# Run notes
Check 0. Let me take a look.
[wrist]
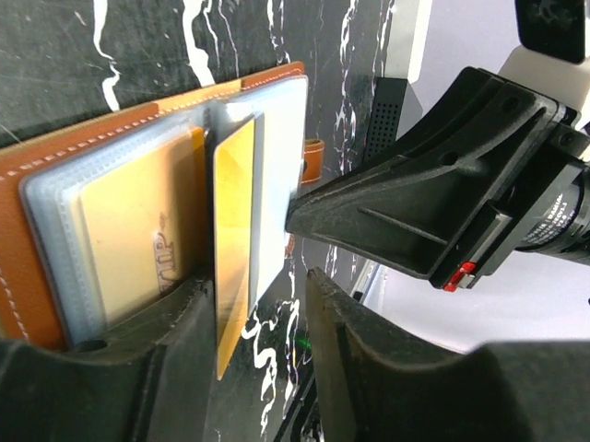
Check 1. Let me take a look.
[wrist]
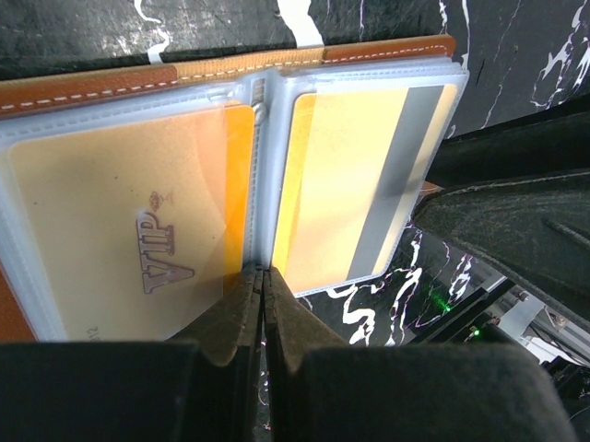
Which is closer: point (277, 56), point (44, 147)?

Point (44, 147)

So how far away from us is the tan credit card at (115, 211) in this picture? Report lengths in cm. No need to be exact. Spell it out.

Nine centimetres

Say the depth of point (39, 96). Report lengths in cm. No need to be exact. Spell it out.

Seven centimetres

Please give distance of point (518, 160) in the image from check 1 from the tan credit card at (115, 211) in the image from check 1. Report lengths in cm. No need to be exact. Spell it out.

Thirteen centimetres

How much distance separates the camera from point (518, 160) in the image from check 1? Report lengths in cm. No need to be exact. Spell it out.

Fourteen centimetres

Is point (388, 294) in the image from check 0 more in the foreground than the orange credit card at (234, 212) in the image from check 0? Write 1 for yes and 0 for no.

0

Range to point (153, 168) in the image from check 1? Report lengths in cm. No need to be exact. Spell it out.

Nine centimetres

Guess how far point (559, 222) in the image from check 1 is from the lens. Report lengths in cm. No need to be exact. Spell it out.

Twelve centimetres

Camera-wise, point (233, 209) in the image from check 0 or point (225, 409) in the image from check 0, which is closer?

Point (233, 209) in the image from check 0

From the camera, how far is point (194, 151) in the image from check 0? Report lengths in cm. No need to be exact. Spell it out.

Eleven centimetres

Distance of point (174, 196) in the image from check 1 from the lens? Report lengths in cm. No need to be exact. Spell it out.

Ten centimetres

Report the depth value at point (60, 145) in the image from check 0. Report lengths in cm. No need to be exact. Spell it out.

Eight centimetres

